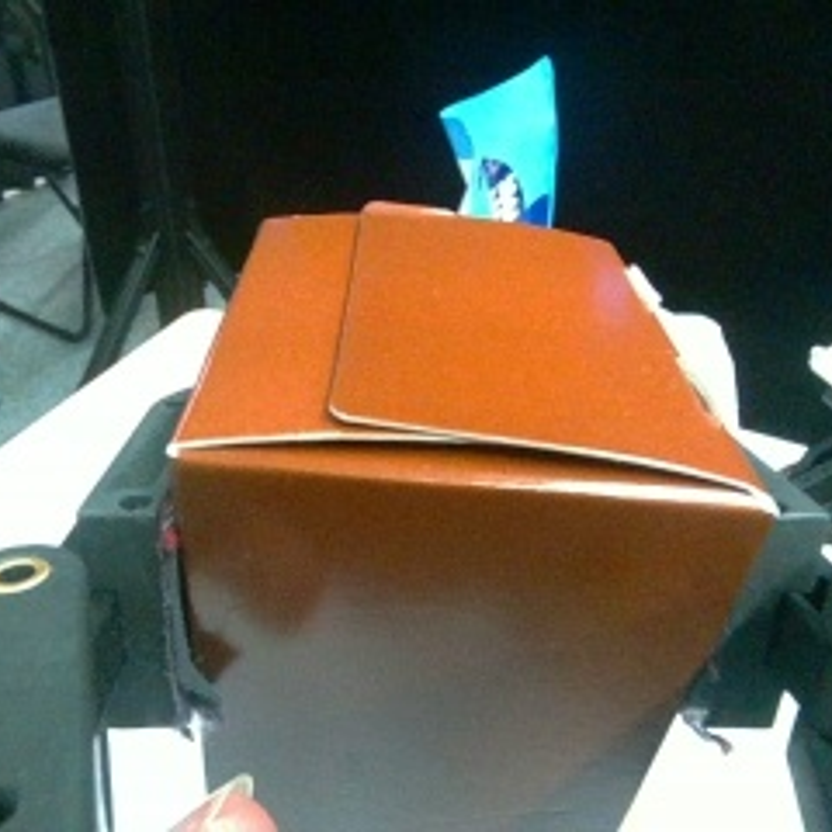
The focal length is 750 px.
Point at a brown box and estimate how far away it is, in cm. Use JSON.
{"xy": [476, 511], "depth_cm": 6.9}
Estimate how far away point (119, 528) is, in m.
0.07
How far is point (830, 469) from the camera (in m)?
0.39
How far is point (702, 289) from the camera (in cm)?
114.5
